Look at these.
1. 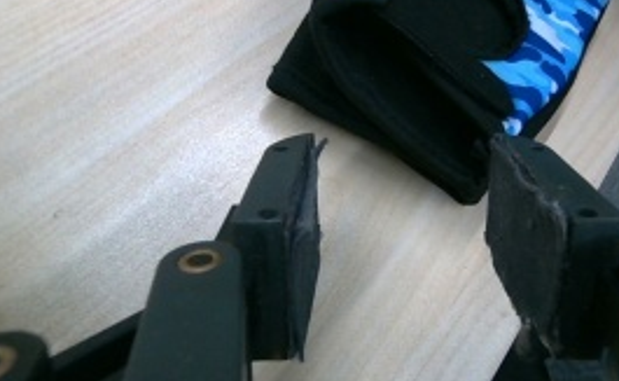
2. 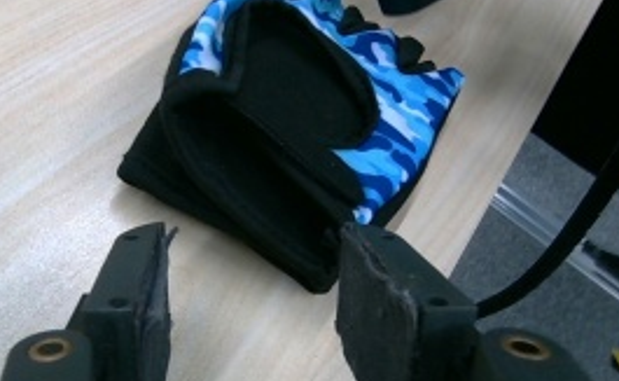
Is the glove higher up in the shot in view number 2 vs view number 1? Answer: No.
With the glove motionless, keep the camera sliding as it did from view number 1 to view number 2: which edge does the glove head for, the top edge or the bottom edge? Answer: The bottom edge.
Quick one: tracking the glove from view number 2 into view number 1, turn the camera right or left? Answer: Right.
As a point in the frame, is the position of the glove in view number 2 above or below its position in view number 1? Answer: Below.
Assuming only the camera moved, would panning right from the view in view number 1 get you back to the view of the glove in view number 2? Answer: Yes.
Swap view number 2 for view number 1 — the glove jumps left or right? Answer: Right.
